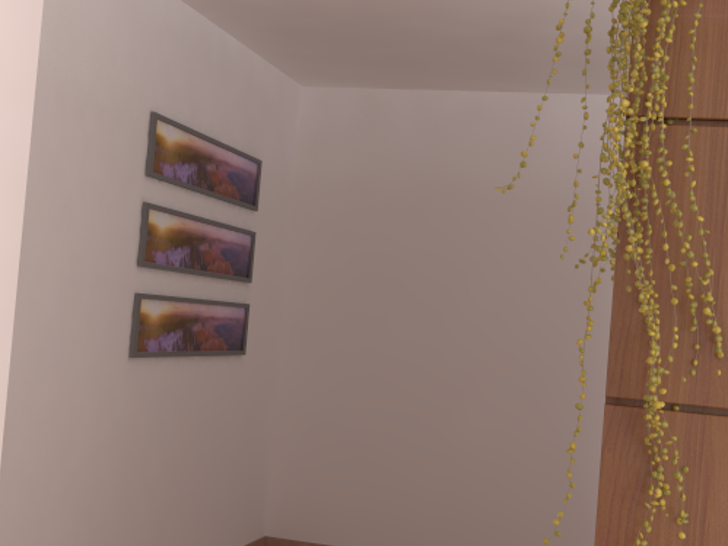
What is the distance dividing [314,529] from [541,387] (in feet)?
4.56

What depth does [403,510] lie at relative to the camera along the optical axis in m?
6.70

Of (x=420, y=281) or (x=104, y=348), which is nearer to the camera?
(x=104, y=348)

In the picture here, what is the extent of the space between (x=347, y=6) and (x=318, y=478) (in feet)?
8.98

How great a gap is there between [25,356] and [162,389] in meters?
1.24

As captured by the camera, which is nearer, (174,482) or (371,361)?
(174,482)

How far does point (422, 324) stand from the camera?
673 centimetres

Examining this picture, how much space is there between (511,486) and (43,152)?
3.39 m

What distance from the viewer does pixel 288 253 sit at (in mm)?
6893

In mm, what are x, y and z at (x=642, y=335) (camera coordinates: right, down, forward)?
(388, 87, 1872)

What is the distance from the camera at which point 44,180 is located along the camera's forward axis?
4096 millimetres

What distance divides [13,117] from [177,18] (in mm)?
1282

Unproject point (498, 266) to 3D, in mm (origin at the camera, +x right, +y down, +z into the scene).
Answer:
(671, -34, 6657)

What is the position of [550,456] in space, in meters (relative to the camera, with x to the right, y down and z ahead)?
(0.91, 0.90, 6.55)

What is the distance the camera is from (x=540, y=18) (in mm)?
5081

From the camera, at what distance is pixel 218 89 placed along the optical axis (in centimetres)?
564

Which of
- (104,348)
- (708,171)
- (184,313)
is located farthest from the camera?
(184,313)

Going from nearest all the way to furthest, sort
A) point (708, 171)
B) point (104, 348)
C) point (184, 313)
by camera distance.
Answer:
point (708, 171) → point (104, 348) → point (184, 313)

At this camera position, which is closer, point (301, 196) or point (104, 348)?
point (104, 348)

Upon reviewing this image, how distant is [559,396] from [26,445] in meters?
3.19

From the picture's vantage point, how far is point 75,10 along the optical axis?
13.9 ft

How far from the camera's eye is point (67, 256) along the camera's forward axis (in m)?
4.30

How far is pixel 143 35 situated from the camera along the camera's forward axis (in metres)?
4.80
